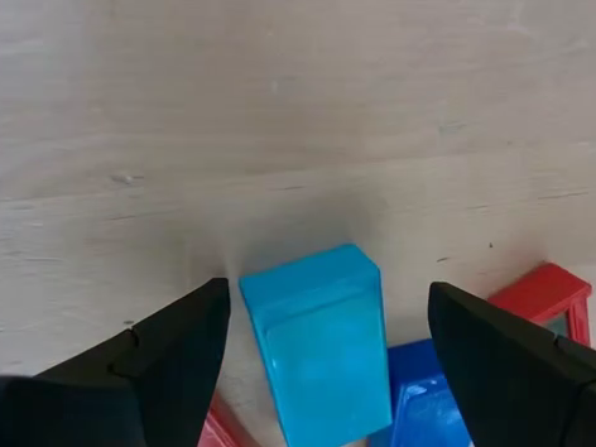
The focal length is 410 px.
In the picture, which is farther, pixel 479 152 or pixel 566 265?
pixel 566 265

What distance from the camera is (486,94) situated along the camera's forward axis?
0.11m

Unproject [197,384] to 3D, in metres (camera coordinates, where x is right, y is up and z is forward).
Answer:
(-0.020, -0.033, 0.082)

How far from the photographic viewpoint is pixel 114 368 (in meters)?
0.06

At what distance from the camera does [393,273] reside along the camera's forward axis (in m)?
0.12

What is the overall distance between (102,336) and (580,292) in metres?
0.14

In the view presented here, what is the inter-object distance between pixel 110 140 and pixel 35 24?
23 mm

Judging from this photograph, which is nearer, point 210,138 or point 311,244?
point 210,138

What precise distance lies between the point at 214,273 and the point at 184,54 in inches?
2.03

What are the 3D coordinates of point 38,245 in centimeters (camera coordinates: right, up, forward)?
(-5.6, -0.5, 8.7)

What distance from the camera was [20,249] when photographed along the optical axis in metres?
0.09

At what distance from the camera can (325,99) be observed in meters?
0.09

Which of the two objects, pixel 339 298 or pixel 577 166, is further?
pixel 577 166

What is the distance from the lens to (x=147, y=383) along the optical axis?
0.06m

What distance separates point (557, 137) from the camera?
0.396 ft

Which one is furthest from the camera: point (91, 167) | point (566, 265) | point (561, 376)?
point (566, 265)

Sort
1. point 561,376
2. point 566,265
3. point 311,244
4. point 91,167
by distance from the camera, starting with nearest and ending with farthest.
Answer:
1. point 561,376
2. point 91,167
3. point 311,244
4. point 566,265

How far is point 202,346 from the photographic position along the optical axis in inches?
3.31

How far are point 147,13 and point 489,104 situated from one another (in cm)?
8.5

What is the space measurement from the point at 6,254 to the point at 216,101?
0.183ft

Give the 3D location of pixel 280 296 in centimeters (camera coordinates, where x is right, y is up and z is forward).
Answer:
(-0.4, -1.7, 9.6)

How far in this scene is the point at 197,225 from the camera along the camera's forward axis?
0.10 meters

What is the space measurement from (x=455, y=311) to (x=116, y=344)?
0.07 metres
